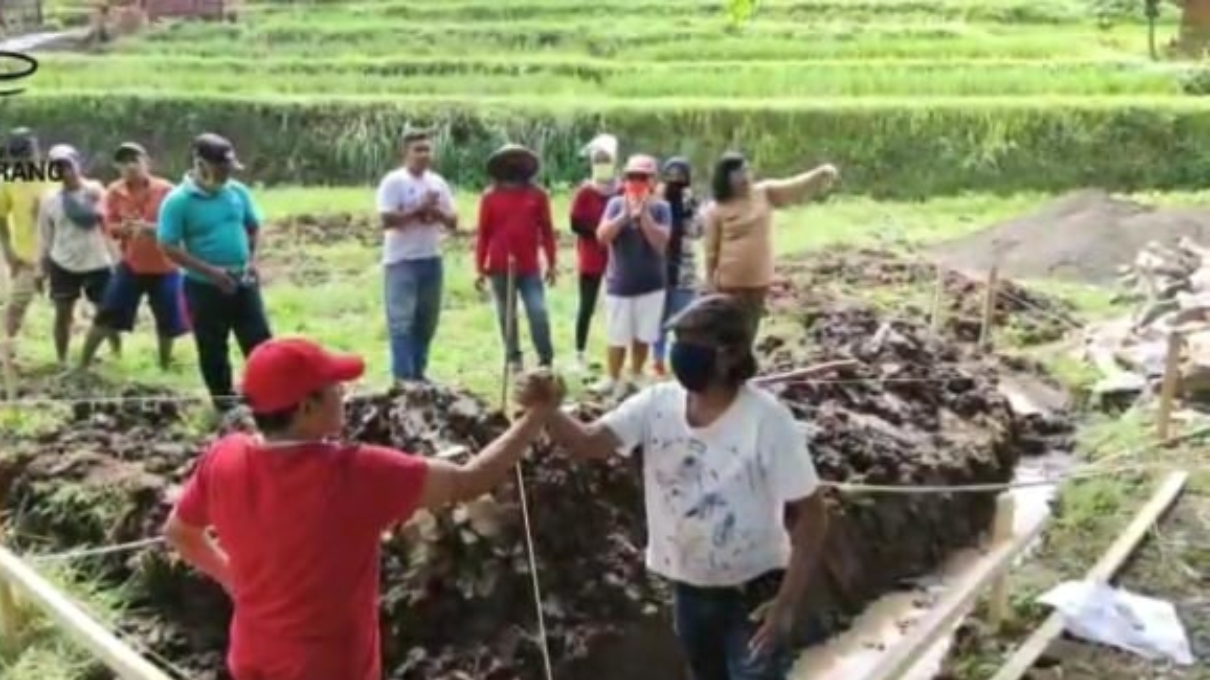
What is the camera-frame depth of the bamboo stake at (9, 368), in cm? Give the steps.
Edge pixels: (6, 337), (11, 399)
Actual size across the view ~ 32.9 cm
Size in the image = sqrt((11 - 6)**2 + (399 - 337)**2) = 62 px
Focal length ~ 1490 px
Depth = focal length * actual size / size in the image = 1490 * 32.9 / 62 = 790.7 cm
